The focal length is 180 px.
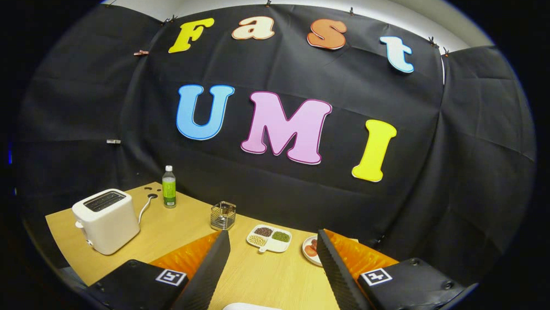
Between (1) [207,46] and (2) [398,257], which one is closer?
(2) [398,257]

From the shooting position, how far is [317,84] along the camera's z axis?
0.71 m

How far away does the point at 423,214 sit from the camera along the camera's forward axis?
61.3cm

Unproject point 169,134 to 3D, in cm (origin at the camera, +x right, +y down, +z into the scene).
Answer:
(-58.0, -13.8, 86.7)

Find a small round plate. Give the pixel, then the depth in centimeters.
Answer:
[310, 248], 54.3 centimeters

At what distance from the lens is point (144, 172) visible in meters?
0.94

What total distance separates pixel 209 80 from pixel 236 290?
97.3cm

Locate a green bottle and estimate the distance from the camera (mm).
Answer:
[170, 186], 681 mm

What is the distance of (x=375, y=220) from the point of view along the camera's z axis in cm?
71.7

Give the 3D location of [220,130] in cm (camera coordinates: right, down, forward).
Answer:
(-25.2, -13.3, 80.4)

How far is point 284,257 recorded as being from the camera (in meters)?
0.51

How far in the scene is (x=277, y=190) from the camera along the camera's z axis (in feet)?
2.56

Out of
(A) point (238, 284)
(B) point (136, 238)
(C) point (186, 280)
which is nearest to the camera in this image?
(C) point (186, 280)

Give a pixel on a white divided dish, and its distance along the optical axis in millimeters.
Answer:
(268, 238), 588 millimeters

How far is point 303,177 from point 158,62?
120.7 cm

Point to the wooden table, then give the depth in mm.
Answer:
(272, 282), 386 mm

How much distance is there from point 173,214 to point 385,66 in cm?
123.0

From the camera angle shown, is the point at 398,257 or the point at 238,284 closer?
the point at 238,284

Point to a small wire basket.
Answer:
(223, 216)

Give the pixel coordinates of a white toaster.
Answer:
(106, 221)

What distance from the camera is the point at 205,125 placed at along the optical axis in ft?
2.68

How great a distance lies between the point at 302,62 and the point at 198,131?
615mm

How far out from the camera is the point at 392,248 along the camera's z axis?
2.195 feet
